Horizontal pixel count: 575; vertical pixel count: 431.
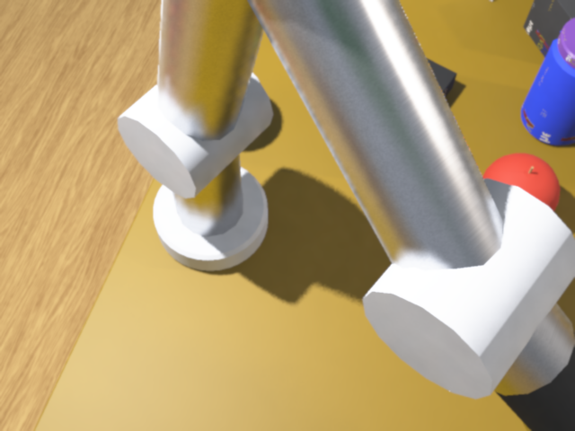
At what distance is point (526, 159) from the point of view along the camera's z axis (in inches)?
30.99

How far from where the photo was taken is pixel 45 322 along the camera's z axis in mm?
1511

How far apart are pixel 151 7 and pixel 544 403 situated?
1663 mm

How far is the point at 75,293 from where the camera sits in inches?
60.72

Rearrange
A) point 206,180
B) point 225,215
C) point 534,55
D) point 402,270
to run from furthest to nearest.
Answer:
point 534,55, point 225,215, point 206,180, point 402,270

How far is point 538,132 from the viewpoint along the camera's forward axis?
0.874m

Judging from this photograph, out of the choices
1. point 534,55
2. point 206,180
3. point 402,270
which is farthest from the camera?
point 534,55

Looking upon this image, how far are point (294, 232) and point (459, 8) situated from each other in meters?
0.401

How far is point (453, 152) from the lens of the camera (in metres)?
0.409

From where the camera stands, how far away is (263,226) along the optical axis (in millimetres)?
796

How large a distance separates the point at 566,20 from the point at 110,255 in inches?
41.13

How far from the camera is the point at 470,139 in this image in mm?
888

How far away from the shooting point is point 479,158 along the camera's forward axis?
876mm

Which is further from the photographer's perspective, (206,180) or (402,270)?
(206,180)

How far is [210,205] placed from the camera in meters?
0.727

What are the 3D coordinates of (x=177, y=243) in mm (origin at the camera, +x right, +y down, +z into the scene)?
(-115, 30, 779)

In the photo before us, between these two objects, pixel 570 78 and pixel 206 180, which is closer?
pixel 206 180

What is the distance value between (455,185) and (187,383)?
1.399ft

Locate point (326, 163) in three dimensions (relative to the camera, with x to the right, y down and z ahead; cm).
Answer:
(4.6, -6.0, 87.0)

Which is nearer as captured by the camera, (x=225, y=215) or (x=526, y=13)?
(x=225, y=215)

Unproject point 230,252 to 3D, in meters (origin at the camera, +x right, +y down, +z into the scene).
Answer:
(-0.060, 0.039, 0.777)

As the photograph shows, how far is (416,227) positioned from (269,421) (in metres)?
0.376

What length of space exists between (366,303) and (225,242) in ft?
1.096
